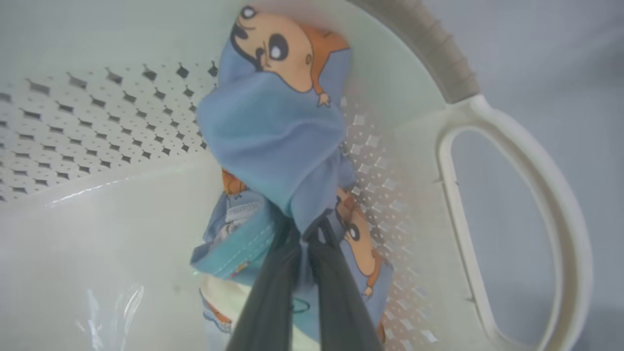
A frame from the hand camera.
Q: I need to know: is point 137,199 over 10 centimetres from the camera? Answer yes or no.
A: yes
Q: Please report the distance between the lens and point 163,339. In centimetres, please. No need to be exact. Spell it out.
A: sixteen centimetres
Q: Find the depth of point 185,173. In centimetres, please. No need to be exact. Spell it out.
A: eighteen centimetres
Q: What's the distance from my viewpoint to point 530,127? In centimetres, please. No need to be exact. Spell it out.
A: thirty-five centimetres
Q: Can you estimate how far point 86,232 is from point 530,127? In centimetres, please. No need to be exact. Spell it out.
A: fifty-four centimetres
Q: For this image, is the camera closer to point 509,231 or not, when compared with point 134,276? Answer yes or no.
A: no
Q: Give me the range from the camera to point 86,232. In centimetres, please. No need to be exact. Spell it out.
A: fifteen centimetres
